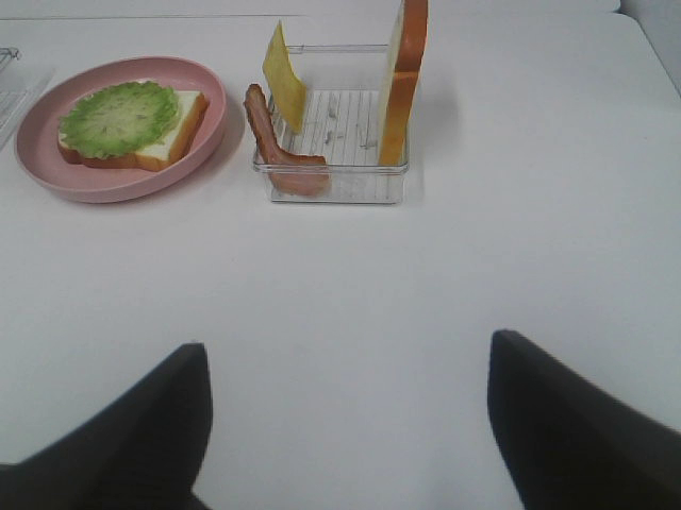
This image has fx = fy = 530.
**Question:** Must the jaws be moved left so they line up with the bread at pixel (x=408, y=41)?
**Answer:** Nope

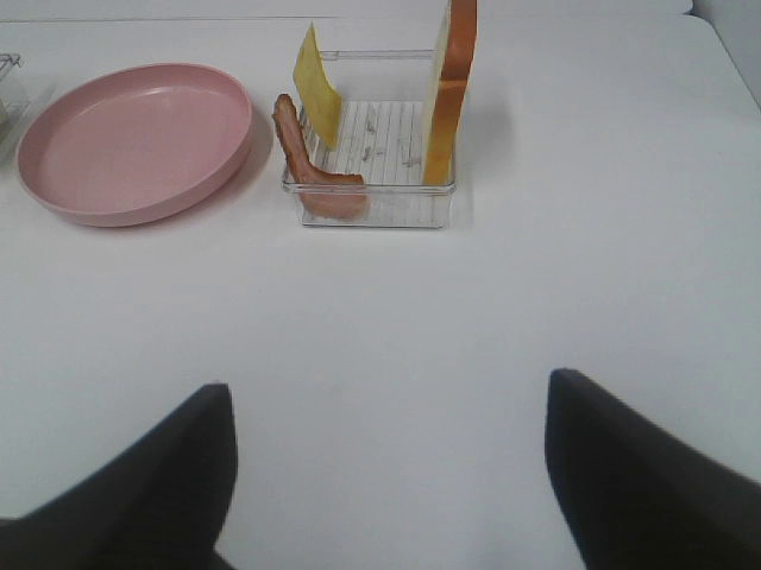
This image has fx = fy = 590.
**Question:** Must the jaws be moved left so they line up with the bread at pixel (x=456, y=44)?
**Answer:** Nope

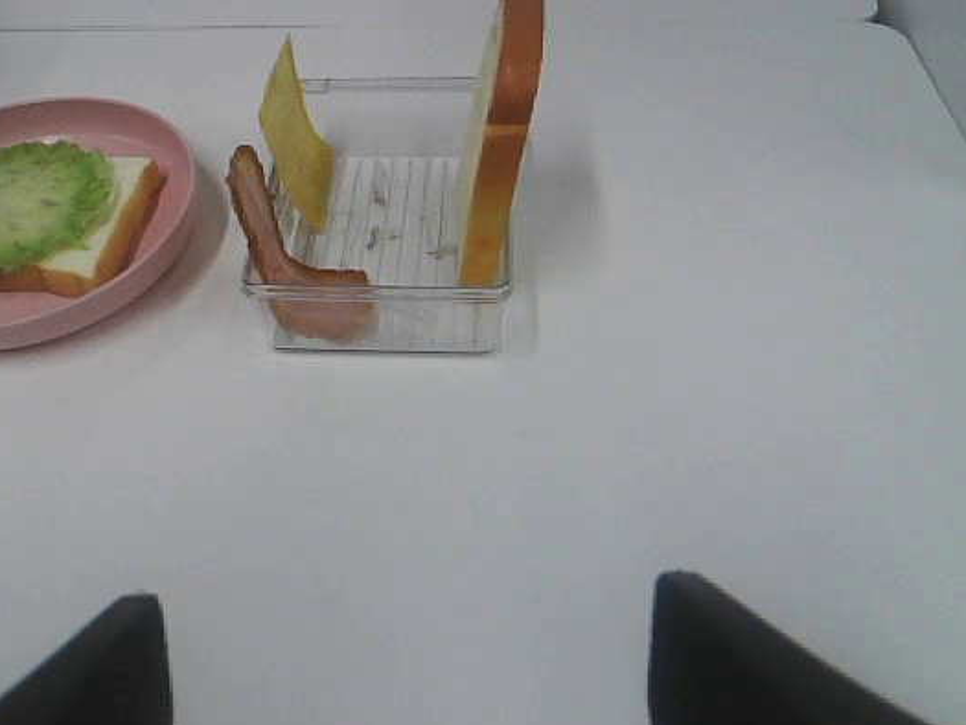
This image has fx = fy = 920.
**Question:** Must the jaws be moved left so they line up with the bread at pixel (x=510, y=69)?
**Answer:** Nope

